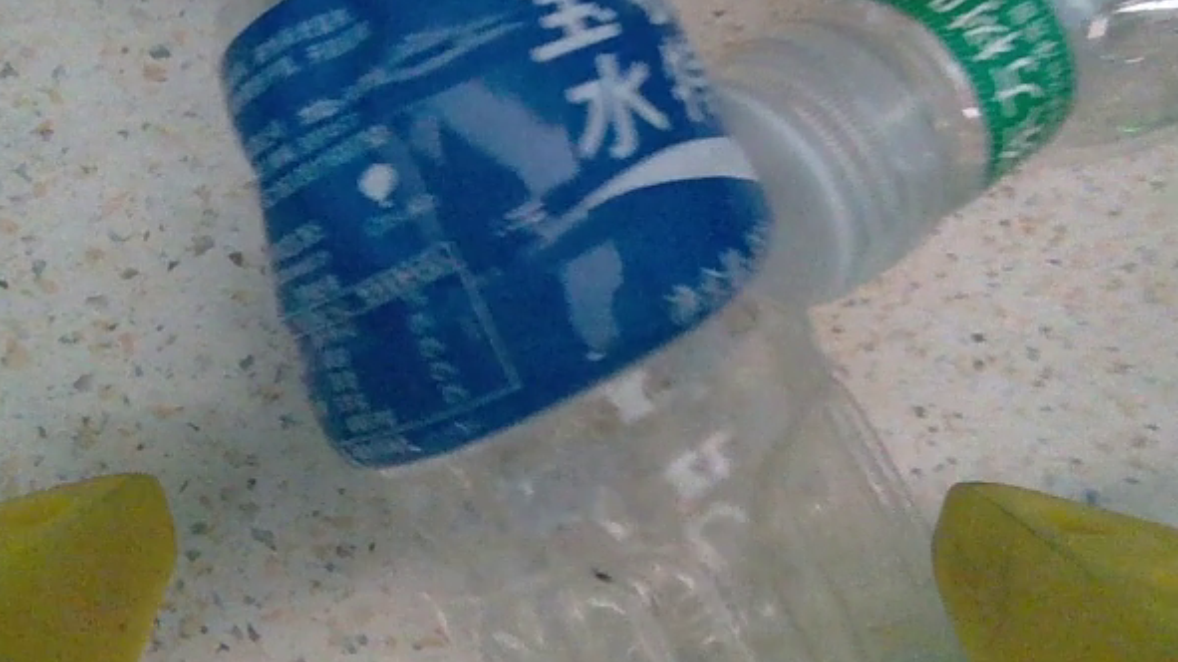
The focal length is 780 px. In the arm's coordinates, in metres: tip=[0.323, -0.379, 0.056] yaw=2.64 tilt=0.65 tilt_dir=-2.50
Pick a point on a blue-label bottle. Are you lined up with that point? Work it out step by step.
Blue-label bottle: pixel (501, 176)
Where the gripper would land if lowered straight down: (550, 519)
Gap right in the image ~ -0.011 m
Gap up in the image ~ 0.037 m
Image right, in the arm's axes = (cos(yaw), sin(yaw)) = (cos(2.64), sin(2.64)) = (-0.877, 0.481)
Image up, in the arm's axes = (-sin(yaw), cos(yaw)) = (-0.481, -0.877)
Move = gap right * image right + gap up * image up = -0.011 * (-0.877, 0.481) + 0.037 * (-0.481, -0.877) = (-0.008, -0.038) m
New position = tip + move = (0.323, -0.379) + (-0.008, -0.038) = (0.315, -0.417) m
Length of the move = sqrt((-0.008)**2 + (-0.038)**2) = 0.039 m
Lined up (within 0.02 m)? 0.039 >= 0.02, so no
